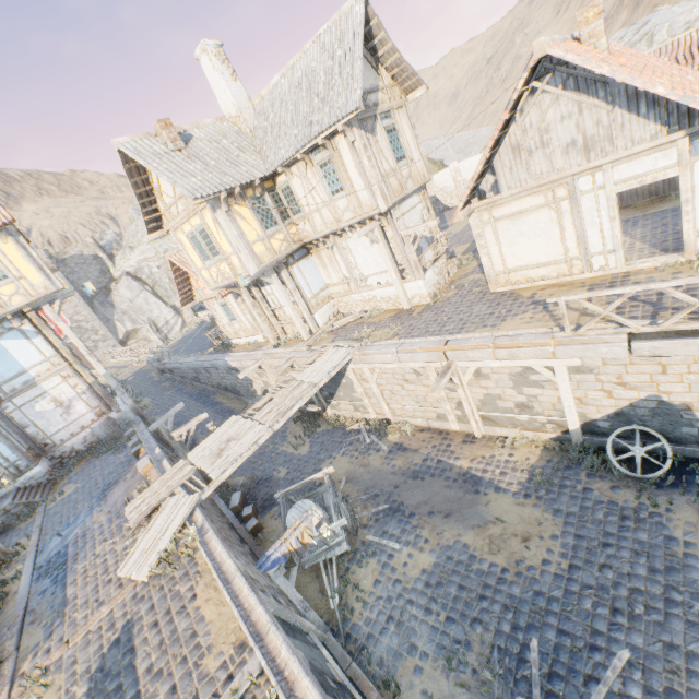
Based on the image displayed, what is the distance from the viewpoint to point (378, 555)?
31.0ft

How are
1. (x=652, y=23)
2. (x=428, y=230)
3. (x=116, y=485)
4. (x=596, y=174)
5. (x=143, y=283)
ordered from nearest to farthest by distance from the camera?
1. (x=596, y=174)
2. (x=116, y=485)
3. (x=428, y=230)
4. (x=652, y=23)
5. (x=143, y=283)

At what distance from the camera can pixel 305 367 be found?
45.9ft

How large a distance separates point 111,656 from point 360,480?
7503 mm

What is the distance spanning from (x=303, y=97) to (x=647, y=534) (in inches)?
631

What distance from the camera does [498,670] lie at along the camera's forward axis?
252 inches

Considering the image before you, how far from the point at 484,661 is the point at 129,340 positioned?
54102mm

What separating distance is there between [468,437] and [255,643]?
840 centimetres

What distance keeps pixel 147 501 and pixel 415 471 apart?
8.04 metres

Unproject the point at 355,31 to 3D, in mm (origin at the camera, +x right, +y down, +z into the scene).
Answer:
(187, -9892, 10859)

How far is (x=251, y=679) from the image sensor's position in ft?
16.1

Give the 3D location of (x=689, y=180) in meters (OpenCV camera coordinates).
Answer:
(7.83, -3.88, 8.04)

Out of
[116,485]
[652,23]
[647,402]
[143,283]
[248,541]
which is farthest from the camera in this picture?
[143,283]

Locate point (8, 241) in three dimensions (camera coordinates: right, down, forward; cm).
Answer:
(-1426, -449, 1460)

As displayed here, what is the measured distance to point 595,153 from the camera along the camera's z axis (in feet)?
28.3

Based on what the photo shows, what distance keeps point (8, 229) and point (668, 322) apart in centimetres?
2239

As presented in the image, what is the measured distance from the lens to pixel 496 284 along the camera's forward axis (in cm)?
1209

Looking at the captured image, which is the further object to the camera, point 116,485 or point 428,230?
point 428,230

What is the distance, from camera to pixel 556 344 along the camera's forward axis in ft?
27.5

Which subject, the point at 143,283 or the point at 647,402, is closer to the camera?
the point at 647,402

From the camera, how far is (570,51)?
747 cm

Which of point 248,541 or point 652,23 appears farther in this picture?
point 652,23

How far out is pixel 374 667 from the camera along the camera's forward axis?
7.33 m
